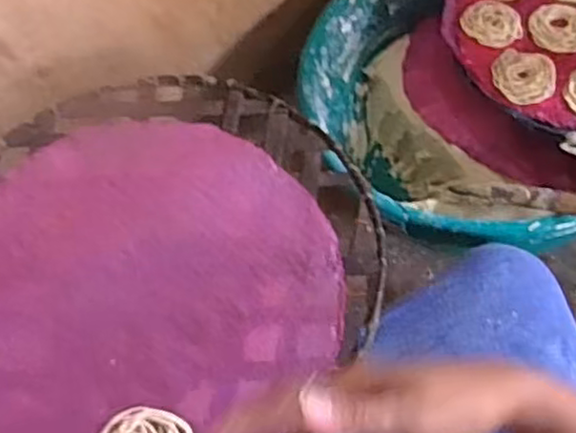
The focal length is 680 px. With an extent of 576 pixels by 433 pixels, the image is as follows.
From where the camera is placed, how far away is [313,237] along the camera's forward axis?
1.845 feet

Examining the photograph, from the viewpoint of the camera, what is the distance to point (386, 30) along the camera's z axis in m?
0.907

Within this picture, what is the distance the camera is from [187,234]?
0.593 meters

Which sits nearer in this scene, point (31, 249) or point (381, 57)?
point (31, 249)

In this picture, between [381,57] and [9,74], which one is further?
[381,57]

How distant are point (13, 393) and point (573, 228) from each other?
0.499m

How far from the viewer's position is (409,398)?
0.323m

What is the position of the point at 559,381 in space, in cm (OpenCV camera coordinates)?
(21.8, 13.3, 51.1)

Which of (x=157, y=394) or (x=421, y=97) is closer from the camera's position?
(x=157, y=394)

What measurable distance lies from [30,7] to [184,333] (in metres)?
0.389

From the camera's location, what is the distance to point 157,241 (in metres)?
0.596

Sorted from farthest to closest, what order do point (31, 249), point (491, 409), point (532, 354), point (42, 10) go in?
point (42, 10)
point (31, 249)
point (532, 354)
point (491, 409)

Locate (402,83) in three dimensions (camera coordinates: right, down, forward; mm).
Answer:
(147, -168, 855)

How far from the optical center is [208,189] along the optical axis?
60.7 centimetres

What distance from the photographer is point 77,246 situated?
1.985ft

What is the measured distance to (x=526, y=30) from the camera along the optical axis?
0.746 meters

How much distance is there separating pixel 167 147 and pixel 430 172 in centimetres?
35.9

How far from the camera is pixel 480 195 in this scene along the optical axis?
0.718 m

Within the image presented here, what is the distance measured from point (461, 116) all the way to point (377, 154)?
0.504 feet

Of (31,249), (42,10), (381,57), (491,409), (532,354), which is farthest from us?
(381,57)

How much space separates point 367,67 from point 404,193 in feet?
0.587

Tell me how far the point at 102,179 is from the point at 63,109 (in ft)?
0.344

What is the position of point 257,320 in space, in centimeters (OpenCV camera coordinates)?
(-2.2, 8.3, 54.1)
